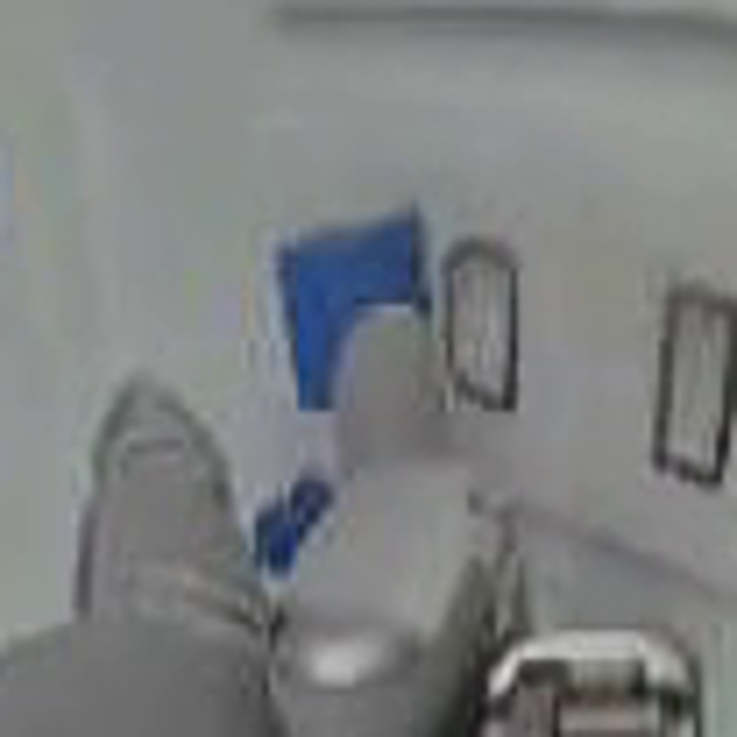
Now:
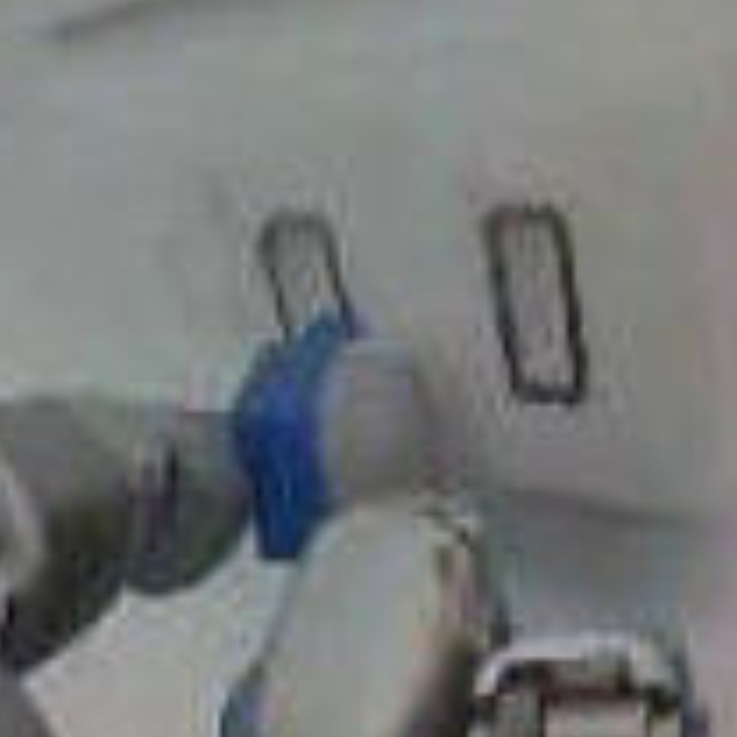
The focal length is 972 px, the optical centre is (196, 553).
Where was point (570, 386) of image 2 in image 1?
[710, 469]
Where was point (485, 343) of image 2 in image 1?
[640, 411]
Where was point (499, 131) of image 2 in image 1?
[696, 219]
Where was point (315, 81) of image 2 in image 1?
[536, 128]
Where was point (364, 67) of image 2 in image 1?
[585, 129]
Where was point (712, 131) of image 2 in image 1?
out of view
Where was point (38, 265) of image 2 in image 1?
[206, 228]
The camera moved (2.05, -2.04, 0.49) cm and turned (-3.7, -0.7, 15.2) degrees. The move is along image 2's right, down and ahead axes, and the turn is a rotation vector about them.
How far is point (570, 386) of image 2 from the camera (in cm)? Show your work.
In image 1: (710, 469)
Lens distortion: too large to triangulate
Depth by eye ≈ 12.6 cm
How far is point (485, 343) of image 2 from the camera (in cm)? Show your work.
In image 1: (640, 411)
Lens distortion: too large to triangulate
Depth by eye ≈ 13.2 cm
